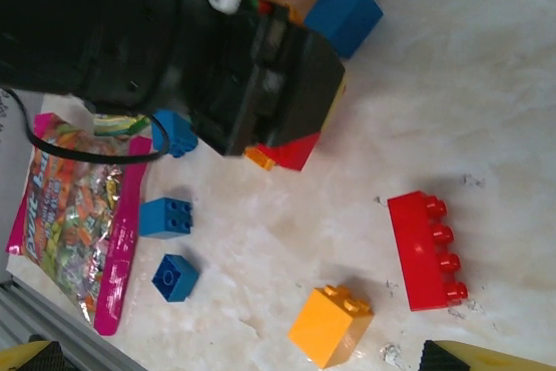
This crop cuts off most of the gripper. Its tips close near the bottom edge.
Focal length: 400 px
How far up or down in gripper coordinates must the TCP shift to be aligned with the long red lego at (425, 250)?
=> You'd move 37 millimeters down.
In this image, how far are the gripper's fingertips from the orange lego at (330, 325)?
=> 157 millimeters, roughly.
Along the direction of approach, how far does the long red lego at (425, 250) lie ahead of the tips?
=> About 110 millimeters, forward only.
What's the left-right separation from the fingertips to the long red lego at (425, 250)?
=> 98 millimeters right.
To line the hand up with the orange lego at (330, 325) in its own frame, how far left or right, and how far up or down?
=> Move 53 millimeters right and 93 millimeters down.
